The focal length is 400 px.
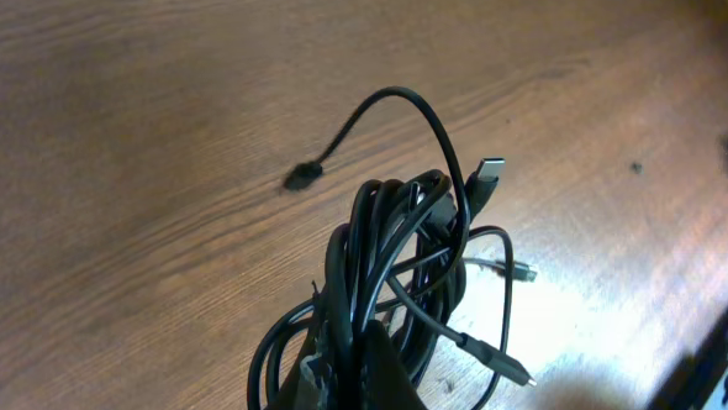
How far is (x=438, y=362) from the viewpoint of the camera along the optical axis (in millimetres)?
302

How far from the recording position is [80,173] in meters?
0.237

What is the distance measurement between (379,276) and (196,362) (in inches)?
7.74

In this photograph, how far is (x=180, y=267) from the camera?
24.8 centimetres

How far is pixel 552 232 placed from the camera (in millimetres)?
372

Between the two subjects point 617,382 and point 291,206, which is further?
point 617,382

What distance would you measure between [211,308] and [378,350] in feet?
0.662

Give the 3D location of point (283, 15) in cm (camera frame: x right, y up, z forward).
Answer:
(-6.4, 15.0, 31.3)

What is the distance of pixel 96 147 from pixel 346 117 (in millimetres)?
171

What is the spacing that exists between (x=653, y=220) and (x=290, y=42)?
1.365 feet

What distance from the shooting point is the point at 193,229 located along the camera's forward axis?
0.837 feet

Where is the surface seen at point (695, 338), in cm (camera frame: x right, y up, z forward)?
(34.5, -13.9, 41.9)

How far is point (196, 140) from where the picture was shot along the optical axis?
268 millimetres

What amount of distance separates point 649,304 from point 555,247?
0.130 m

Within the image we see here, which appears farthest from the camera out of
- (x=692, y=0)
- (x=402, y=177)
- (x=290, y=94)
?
(x=692, y=0)

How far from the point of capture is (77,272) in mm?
227

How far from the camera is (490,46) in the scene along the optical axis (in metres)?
0.394

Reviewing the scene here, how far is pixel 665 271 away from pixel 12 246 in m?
0.555

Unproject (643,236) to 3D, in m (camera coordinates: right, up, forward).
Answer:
(0.294, -0.033, 0.422)

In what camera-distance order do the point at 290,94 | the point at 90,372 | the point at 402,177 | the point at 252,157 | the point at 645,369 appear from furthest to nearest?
the point at 645,369, the point at 402,177, the point at 290,94, the point at 252,157, the point at 90,372

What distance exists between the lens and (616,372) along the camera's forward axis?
0.368 m

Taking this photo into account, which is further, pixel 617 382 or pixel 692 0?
pixel 692 0

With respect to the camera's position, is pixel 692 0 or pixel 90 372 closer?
pixel 90 372
